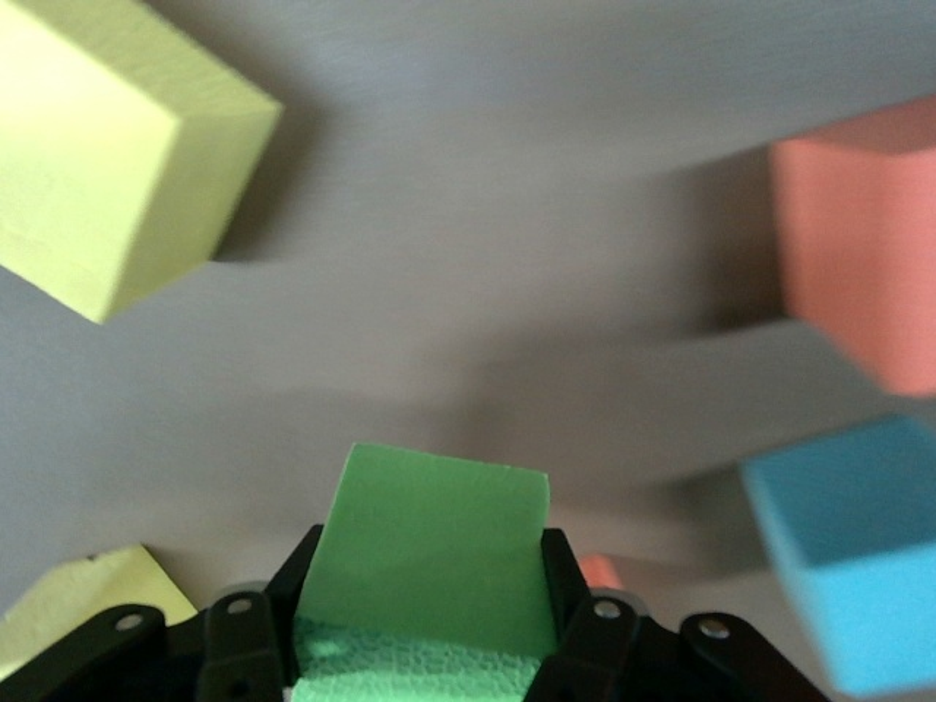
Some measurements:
(1) Which half of the picture would contain the light blue block seen at (843, 500), right or left, after a flip that keeps the left and right edges where they are?
Solution: right
(2) In this photo, which way should my eyes move to go from the orange block seen at (853, 179) to the green block seen at (427, 555), right or left?
Solution: left
(3) Which direction, left or right as seen in the image, should the orange block seen at (853, 179) be nudged to get it farther from the green block seen at (427, 555)?
Solution: right
(4) Switching this landscape shot to portrait by rotating it 90 degrees to the left, is the light blue block seen at (843, 500) below or above the yellow block seen at (135, 138)?
Solution: above
(5) Compared with the yellow block seen at (135, 138), does the light blue block seen at (843, 500) need the focus ring turned more toward infinity?
Solution: yes
(6) Reading the picture downward from its upper edge, which comes last, the light blue block seen at (843, 500) or the orange block seen at (853, 179)?
Solution: the light blue block
